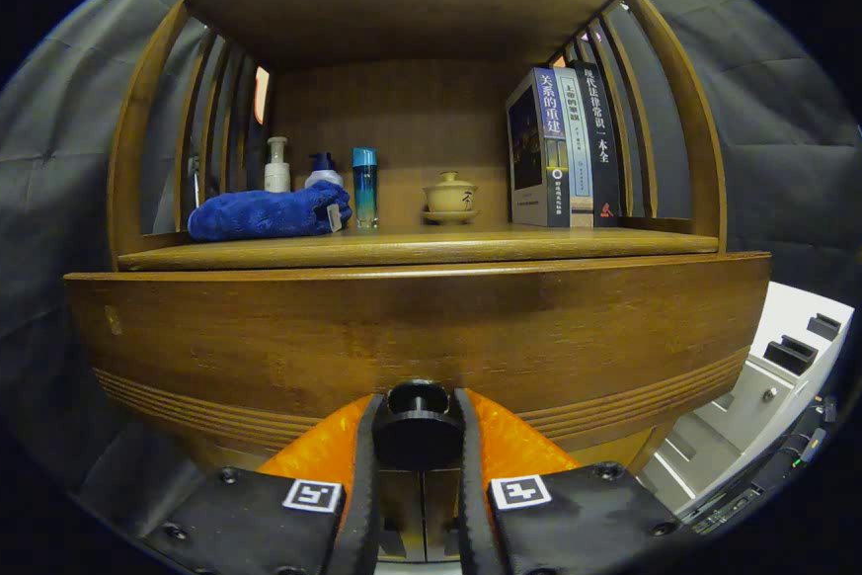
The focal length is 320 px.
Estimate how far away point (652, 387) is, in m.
0.157
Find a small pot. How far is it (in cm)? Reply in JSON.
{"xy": [448, 196], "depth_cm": 46.0}
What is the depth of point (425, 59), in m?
0.506
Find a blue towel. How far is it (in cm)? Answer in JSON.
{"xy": [256, 213], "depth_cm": 32.1}
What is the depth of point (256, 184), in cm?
49.7
